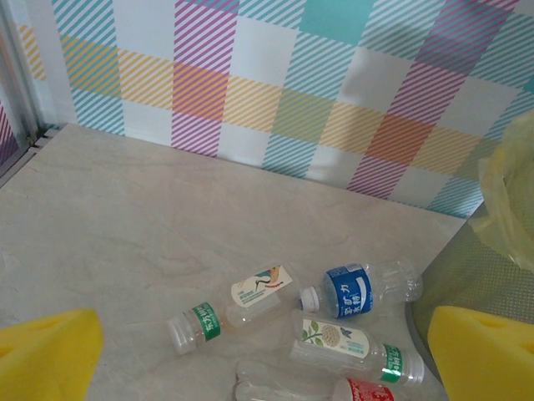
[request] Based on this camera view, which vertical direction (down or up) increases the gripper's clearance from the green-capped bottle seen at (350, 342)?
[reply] Up.
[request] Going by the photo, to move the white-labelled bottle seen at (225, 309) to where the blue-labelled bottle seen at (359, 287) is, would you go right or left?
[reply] Right.
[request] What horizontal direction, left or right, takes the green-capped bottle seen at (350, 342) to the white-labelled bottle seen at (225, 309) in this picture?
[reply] Left.
